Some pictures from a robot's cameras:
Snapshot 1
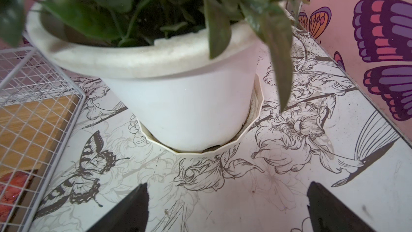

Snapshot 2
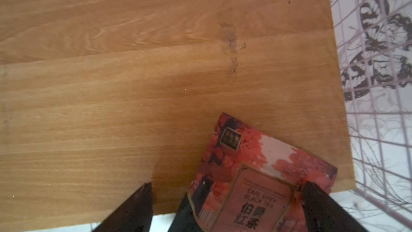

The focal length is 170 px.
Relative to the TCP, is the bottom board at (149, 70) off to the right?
No.
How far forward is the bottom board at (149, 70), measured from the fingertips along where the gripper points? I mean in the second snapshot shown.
3.4 centimetres.
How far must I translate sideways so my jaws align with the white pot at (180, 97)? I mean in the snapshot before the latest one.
3.0 centimetres left.
